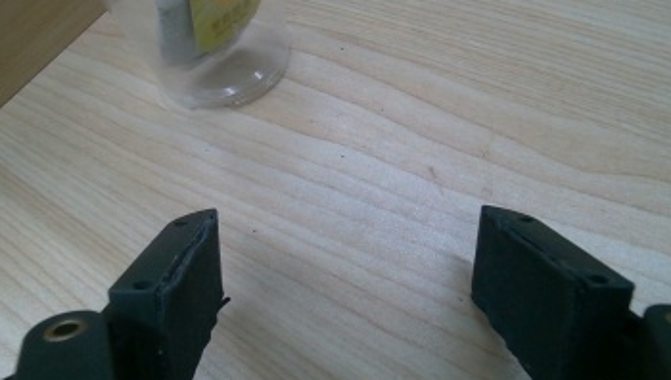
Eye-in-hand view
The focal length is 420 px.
The range from the camera to the spot at pixel (282, 204) is 12.2 cm.
From where the picture was taken, the spot at pixel (31, 311) is about 11.0 cm away.
The 3D distance between the spot at pixel (71, 96) and the spot at pixel (188, 156) comes to 5.7 cm.
